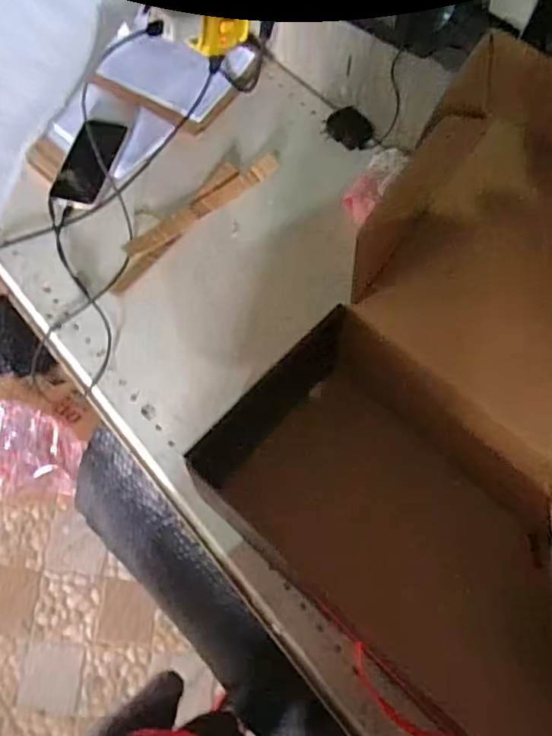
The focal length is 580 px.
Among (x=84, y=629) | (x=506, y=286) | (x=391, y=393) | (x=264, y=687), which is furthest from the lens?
(x=84, y=629)

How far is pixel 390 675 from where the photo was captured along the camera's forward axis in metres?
0.561

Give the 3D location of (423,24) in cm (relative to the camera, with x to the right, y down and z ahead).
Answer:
(16.6, -38.7, 65.0)

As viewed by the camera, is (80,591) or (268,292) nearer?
(268,292)

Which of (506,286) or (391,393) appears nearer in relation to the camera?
(506,286)

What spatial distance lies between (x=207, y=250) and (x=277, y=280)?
0.104 m

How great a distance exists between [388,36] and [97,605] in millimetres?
1275

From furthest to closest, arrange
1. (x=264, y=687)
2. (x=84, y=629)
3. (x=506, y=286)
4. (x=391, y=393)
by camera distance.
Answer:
(x=84, y=629) > (x=264, y=687) > (x=391, y=393) > (x=506, y=286)

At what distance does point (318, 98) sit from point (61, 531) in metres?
1.132

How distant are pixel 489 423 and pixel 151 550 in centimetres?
53.3

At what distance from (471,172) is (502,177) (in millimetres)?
29

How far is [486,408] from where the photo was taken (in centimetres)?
55.0

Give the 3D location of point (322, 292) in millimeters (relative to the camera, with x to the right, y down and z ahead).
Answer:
(60, -97, 741)

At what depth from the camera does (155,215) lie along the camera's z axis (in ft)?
2.612

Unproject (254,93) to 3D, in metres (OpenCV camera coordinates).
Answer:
(-0.033, -0.416, 0.875)

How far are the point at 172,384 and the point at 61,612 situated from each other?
917mm

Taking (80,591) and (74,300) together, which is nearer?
(74,300)

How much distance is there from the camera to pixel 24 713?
4.105ft

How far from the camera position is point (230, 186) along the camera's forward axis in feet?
2.689

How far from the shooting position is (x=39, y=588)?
53.48 inches

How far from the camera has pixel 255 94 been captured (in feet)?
2.874

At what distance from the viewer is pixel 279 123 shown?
0.865 metres

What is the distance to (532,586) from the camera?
58.6 cm
